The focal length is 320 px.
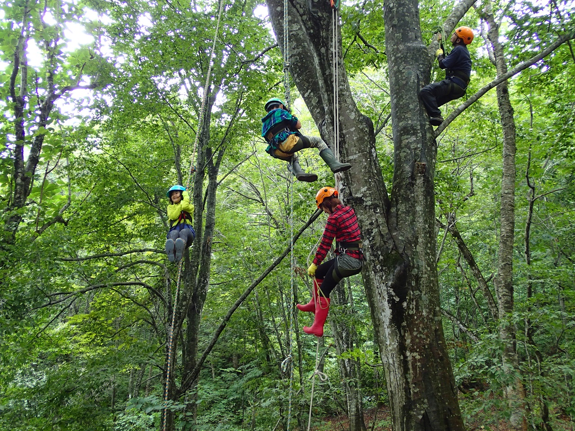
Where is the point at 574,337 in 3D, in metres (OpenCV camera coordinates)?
(6.71, 2.86, 7.45)

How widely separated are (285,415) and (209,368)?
644 cm

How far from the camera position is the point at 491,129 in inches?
295

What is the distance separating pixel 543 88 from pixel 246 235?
8.48m

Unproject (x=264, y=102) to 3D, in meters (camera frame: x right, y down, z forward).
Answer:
(-0.51, -2.53, 7.12)

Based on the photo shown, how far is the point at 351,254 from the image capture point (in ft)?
10.2

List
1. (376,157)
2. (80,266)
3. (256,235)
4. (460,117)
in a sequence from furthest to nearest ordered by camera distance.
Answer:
(256,235), (460,117), (80,266), (376,157)

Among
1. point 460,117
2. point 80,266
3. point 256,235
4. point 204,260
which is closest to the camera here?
point 80,266

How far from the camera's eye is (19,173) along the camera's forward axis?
17.1ft

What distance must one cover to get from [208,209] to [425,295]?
581 centimetres

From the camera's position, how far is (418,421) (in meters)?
2.30

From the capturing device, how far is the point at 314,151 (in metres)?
9.92

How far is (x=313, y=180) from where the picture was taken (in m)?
3.38

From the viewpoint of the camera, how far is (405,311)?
253cm

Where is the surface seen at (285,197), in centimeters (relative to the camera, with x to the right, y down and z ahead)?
(-6, -57, 1018)

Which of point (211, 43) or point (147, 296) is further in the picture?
point (147, 296)

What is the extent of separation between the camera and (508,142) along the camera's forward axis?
6.03 m

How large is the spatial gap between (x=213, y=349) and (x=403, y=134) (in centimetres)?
977

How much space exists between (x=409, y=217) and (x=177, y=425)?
5.12m

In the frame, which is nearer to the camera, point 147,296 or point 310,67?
point 310,67

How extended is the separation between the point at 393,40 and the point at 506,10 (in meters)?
2.98

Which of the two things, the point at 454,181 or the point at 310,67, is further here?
the point at 454,181

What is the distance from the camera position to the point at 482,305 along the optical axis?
13.1 meters
